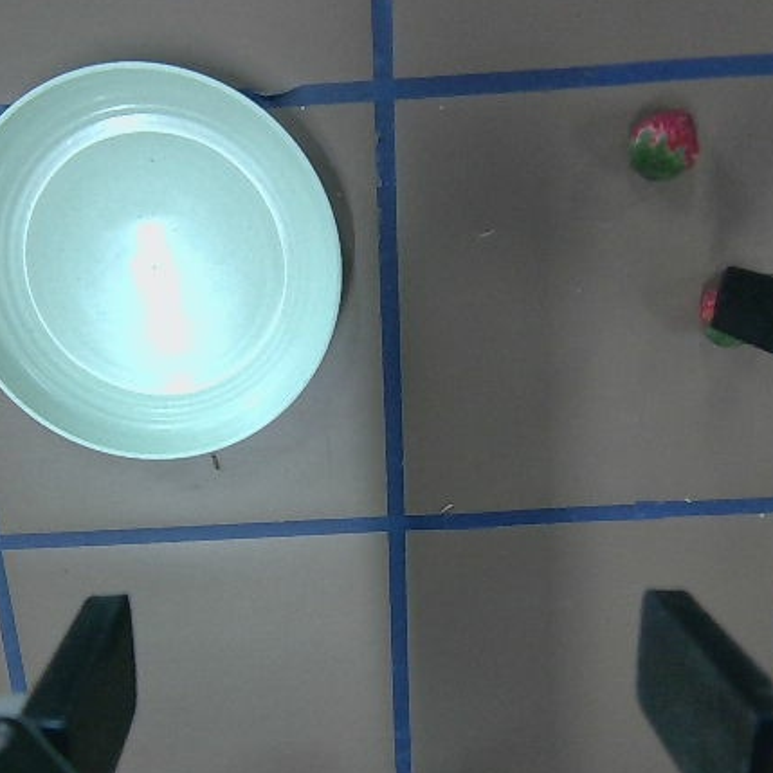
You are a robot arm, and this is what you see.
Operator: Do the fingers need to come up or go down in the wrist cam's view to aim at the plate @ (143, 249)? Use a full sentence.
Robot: Aiming the end effector at the plate requires, in the camera image, a move up.
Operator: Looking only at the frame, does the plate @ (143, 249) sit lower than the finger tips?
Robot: No.
